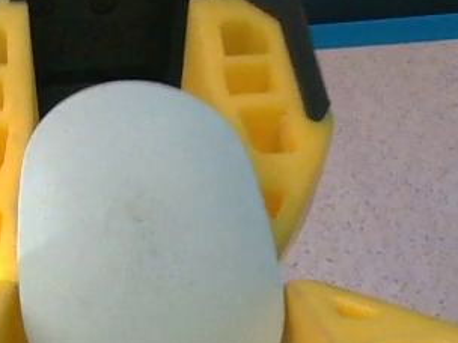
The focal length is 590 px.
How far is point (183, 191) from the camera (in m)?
0.09
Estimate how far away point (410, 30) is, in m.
0.73
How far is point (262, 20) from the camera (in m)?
0.13
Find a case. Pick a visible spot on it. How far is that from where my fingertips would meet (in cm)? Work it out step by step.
Where the fingertips would meet: pixel (155, 312), depth ≈ 9.3 cm
Case: pixel (148, 251), depth ≈ 8.5 cm
Forward = object depth − fingertip depth = 8.5 − 9.3 = -0.8 cm
Right of the fingertips ≈ -0.1 cm
Down from the fingertips ≈ -1.2 cm
Total distance = √(forward² + right² + down²) = √((-0.8)² + (-0.1)² + (-1.2)²) = 1.4 cm
